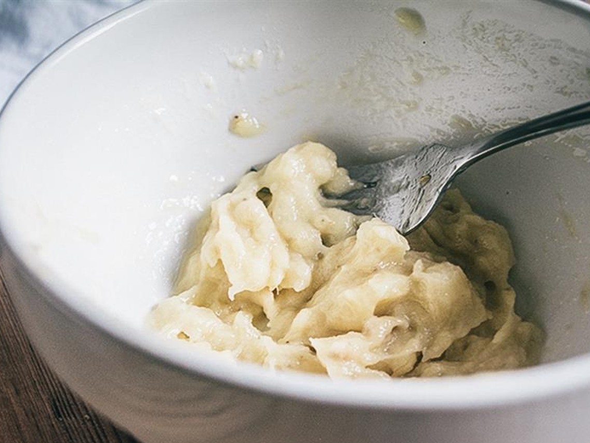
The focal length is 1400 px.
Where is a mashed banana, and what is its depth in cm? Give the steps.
Location: (345, 283)
Edge pixels: (187, 256), (539, 330)
Apparent size = sqrt((539 - 187)^2 + (330 - 256)^2) = 360 px
Physical size: about 8.5 cm
Depth = focal length * physical size / apparent size = 1400 * 8.5 / 360 = 33.1 cm
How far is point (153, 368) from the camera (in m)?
0.254
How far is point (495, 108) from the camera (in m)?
0.351
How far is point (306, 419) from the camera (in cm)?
24.8
